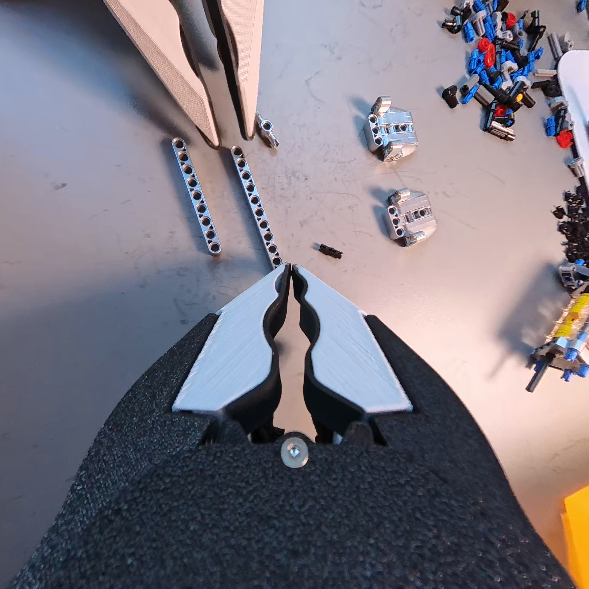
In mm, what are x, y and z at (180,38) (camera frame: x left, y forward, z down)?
(49, 107, -110)

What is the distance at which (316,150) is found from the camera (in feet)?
0.569

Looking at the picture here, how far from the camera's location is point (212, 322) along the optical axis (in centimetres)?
9.3

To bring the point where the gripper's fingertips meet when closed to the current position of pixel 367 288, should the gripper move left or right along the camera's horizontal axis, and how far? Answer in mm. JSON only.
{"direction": "right", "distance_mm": 51}

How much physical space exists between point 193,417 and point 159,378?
1.8cm

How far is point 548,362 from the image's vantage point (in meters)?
0.186

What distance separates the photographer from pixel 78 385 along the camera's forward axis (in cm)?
13.2

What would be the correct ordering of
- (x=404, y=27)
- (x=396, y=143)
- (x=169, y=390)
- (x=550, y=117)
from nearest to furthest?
(x=169, y=390), (x=396, y=143), (x=404, y=27), (x=550, y=117)

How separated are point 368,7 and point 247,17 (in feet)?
0.485

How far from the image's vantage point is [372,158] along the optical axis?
18.4 centimetres

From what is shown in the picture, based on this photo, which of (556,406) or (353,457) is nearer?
(353,457)

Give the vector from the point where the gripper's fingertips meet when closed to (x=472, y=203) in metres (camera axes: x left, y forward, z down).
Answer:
(-0.146, 0.050, -0.060)

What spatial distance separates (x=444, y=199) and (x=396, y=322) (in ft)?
0.351

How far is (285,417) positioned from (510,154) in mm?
284

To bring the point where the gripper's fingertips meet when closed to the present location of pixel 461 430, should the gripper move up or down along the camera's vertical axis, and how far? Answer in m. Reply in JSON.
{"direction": "down", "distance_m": 0.047}

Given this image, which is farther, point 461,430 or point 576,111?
point 576,111

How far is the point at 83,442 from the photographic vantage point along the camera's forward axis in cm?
13.0

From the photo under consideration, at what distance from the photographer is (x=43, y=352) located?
0.129 meters

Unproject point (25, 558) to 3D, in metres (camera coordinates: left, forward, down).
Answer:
(0.132, 0.122, 0.130)

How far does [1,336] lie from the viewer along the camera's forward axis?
0.125 m

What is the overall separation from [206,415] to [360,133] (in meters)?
0.204

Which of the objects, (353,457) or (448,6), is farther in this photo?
(448,6)

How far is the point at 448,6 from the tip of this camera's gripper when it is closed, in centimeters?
27.1

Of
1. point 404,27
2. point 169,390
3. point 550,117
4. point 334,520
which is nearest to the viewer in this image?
point 334,520

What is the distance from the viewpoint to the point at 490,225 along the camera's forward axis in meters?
0.205

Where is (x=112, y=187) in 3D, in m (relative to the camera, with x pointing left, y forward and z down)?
(0.105, 0.142, -0.061)

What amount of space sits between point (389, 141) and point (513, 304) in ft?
0.546
